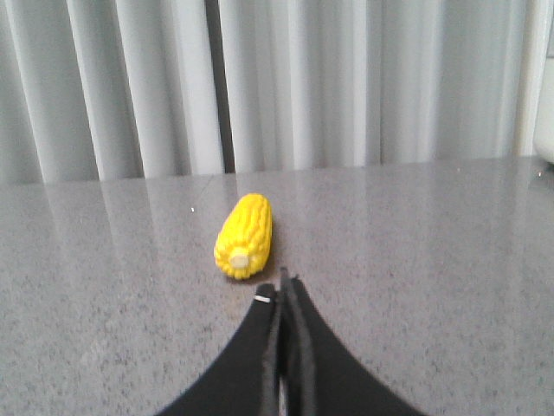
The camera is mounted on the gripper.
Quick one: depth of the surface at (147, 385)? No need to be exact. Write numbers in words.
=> twenty-seven centimetres
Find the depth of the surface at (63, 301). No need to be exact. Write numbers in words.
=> thirty-seven centimetres
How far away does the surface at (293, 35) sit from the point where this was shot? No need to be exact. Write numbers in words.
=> sixty-nine centimetres
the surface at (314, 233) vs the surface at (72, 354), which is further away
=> the surface at (314, 233)
